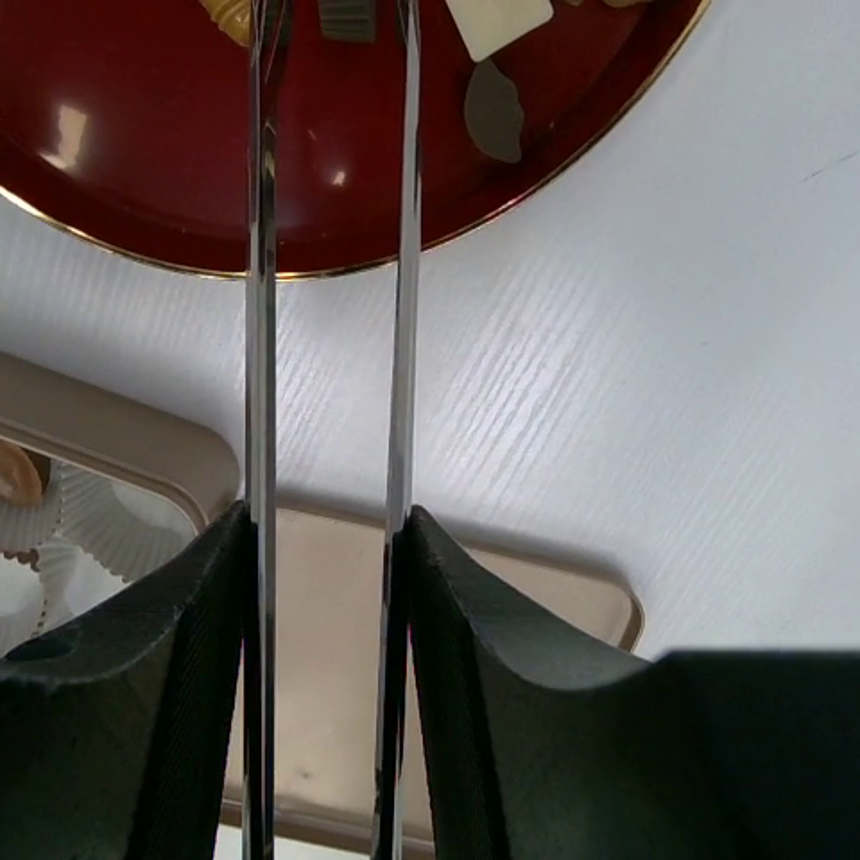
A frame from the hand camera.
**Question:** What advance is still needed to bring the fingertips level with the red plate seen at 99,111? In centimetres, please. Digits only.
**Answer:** 15.8

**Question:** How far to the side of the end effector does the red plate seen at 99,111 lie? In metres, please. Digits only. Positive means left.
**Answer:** 0.082

